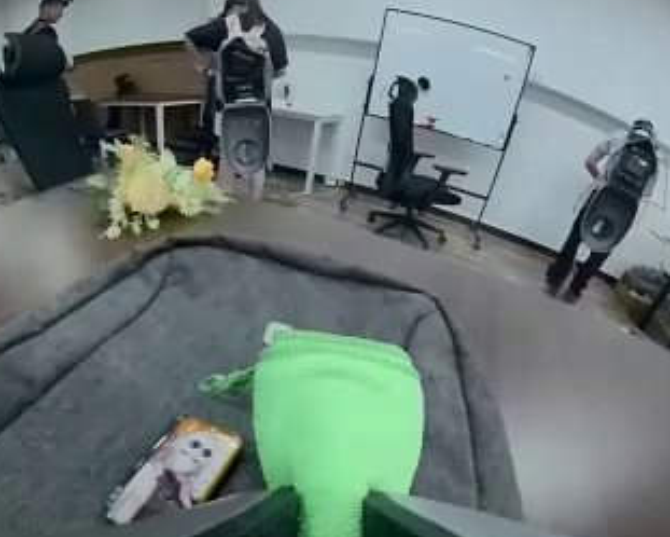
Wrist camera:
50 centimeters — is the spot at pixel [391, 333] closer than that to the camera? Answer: Yes.
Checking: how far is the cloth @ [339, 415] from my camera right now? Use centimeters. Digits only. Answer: 9.9
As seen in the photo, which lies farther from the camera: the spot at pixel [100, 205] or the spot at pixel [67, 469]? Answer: spot at pixel [100, 205]
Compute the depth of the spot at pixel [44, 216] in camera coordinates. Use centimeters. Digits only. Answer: 43.2
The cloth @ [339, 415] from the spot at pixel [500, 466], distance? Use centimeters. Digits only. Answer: 10.7
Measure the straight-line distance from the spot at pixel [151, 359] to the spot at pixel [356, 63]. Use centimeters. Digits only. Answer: 336.9
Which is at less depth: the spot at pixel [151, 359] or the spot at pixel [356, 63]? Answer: spot at pixel [151, 359]
